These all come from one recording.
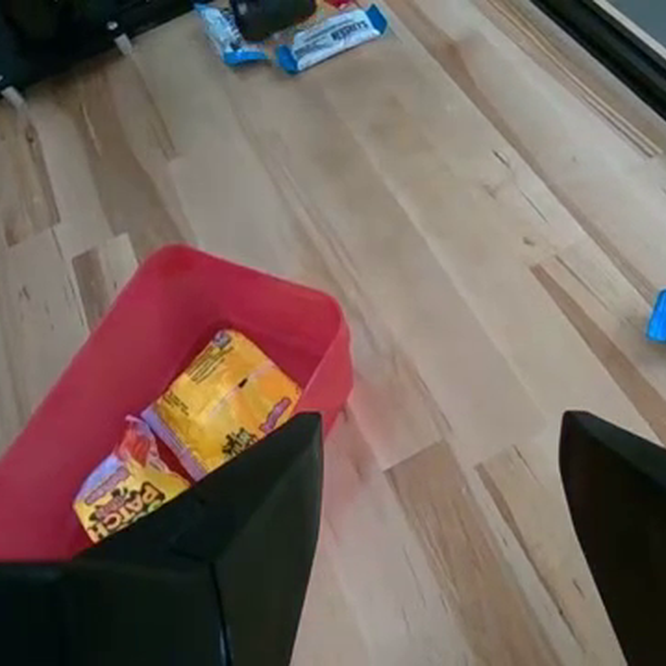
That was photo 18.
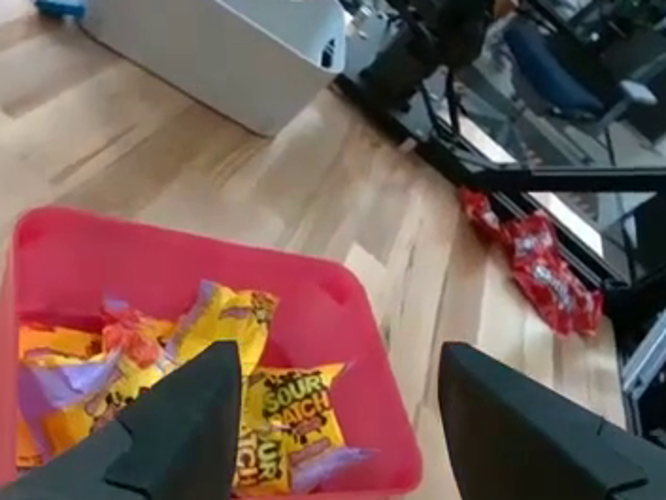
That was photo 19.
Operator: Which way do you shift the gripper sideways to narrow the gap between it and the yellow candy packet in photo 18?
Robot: Left.
